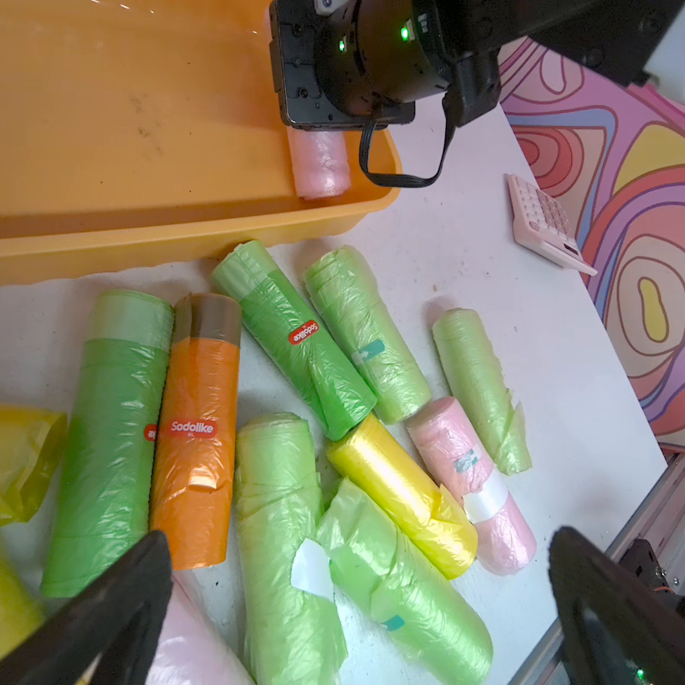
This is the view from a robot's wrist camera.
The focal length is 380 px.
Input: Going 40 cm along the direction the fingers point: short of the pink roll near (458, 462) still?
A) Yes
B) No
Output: B
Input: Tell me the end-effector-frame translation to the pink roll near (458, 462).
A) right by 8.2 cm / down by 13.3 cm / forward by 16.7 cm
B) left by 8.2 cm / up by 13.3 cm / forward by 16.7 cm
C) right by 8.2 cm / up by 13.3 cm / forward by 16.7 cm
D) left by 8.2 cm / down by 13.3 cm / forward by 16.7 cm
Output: A
